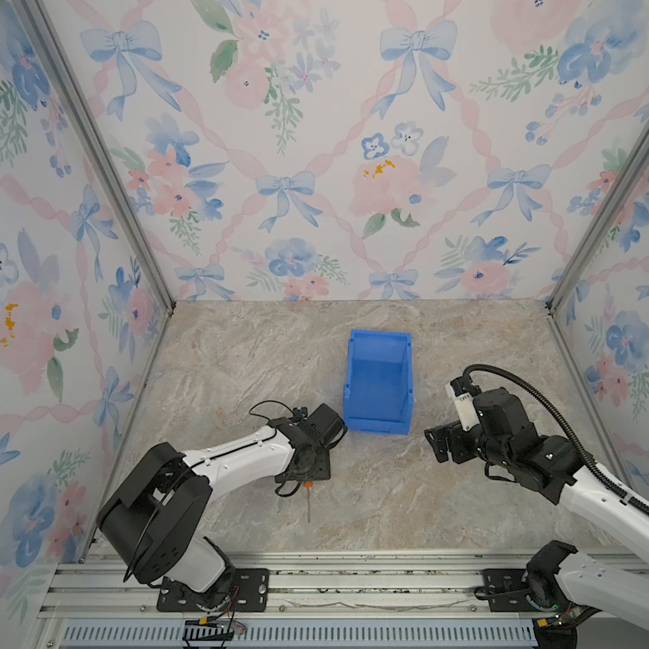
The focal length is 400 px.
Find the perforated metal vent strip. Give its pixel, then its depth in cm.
(145, 635), 71.5 cm
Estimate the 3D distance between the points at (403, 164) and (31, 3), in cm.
73.2
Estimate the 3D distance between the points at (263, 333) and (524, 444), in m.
0.76
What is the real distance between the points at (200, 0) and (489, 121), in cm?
59.9
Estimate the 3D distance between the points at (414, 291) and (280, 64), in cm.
68.0
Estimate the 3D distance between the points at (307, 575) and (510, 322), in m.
0.86
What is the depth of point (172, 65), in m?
0.78
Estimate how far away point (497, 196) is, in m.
0.99
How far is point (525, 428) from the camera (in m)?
0.60
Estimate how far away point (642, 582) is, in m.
0.55
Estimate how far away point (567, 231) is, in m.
1.06
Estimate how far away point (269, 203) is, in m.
1.01
